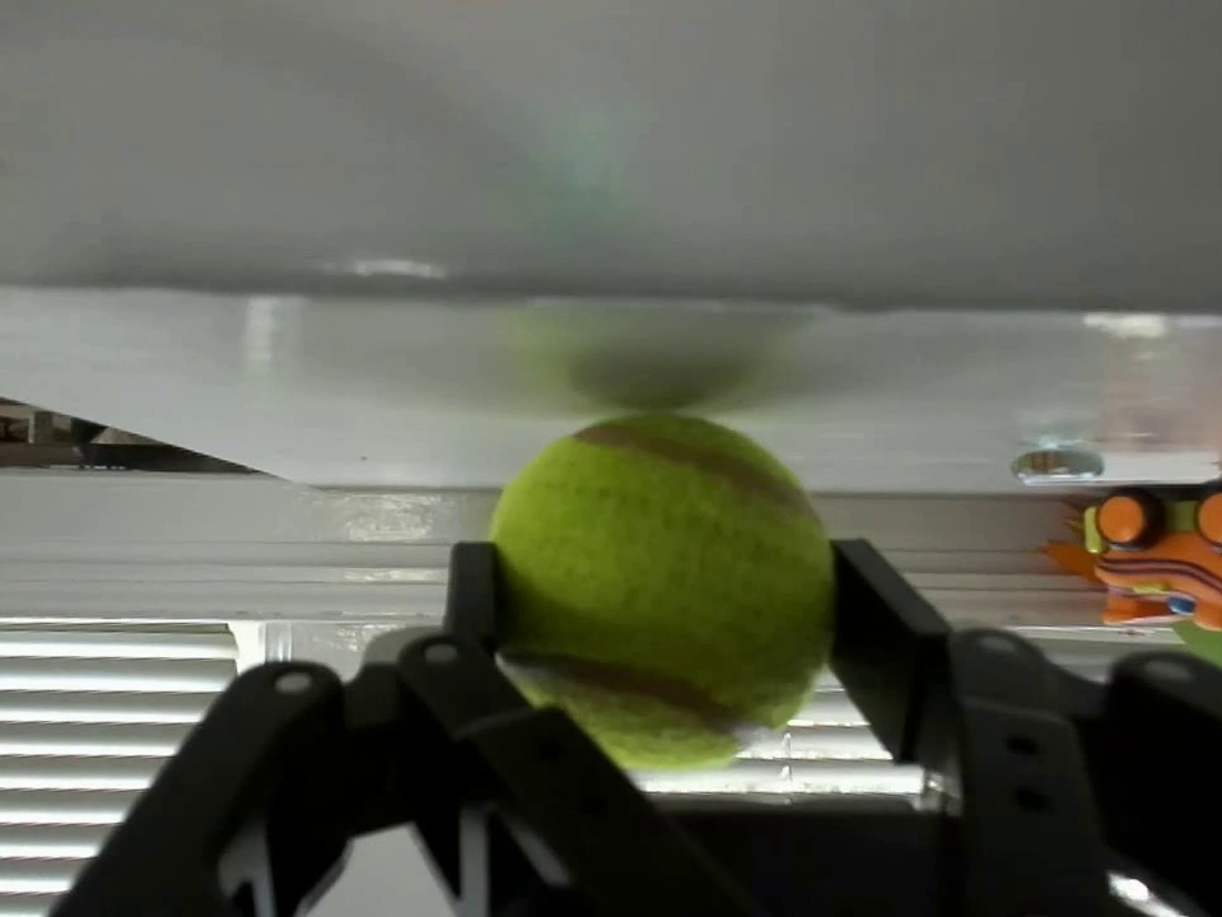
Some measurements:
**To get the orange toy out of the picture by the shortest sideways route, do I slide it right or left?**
Right.

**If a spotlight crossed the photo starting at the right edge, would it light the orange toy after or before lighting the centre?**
Before.

